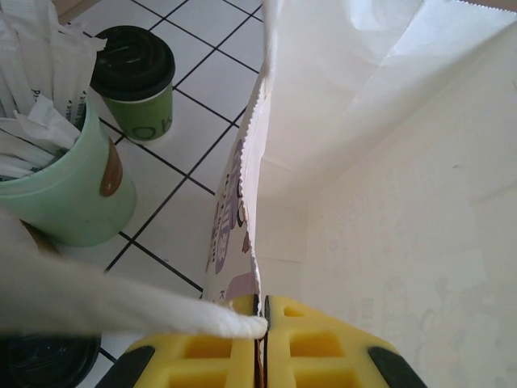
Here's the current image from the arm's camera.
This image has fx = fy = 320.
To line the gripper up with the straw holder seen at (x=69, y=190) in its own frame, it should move 14.7 cm left and 3.3 cm down.
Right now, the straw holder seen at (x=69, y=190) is 21.4 cm from the gripper tips.
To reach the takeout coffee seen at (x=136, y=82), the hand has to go left.
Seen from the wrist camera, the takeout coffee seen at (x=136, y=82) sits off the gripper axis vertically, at 3.5 cm up.
